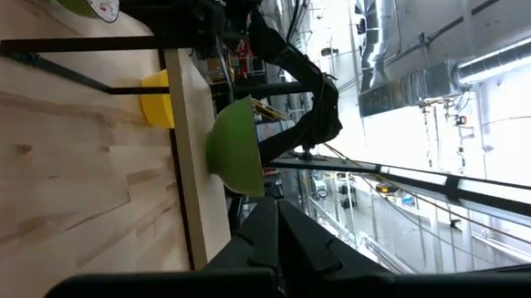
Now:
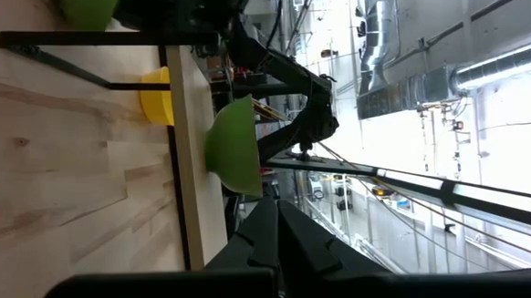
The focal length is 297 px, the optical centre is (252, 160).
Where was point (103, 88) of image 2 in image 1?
[104, 93]
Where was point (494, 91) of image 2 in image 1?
[496, 85]
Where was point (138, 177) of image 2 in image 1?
[141, 180]
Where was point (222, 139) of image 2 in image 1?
[223, 141]
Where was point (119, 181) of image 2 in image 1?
[122, 185]
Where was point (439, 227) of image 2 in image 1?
[444, 223]
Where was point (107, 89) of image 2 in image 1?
[107, 94]
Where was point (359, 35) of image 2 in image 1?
[359, 32]
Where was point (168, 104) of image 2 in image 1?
[169, 107]
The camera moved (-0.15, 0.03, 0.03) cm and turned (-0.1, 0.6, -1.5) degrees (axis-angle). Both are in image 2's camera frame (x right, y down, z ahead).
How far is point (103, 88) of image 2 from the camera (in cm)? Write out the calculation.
Match in image 1: (104, 93)
Lens distortion: small
Corrected for the turn = (104, 93) rotated by (0.1, -0.6, 1.5) degrees = (102, 88)
Parallax in x = 102 - 103 = -1 px, too small to triangulate
Depth ≈ 40.1 cm
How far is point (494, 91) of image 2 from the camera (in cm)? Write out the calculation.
Match in image 1: (496, 85)
Lens distortion: small
Corrected for the turn = (496, 85) rotated by (0.1, -0.6, 1.5) degrees = (493, 91)
Parallax in x = 493 - 494 = -1 px, too small to triangulate
Depth ≈ 206.0 cm
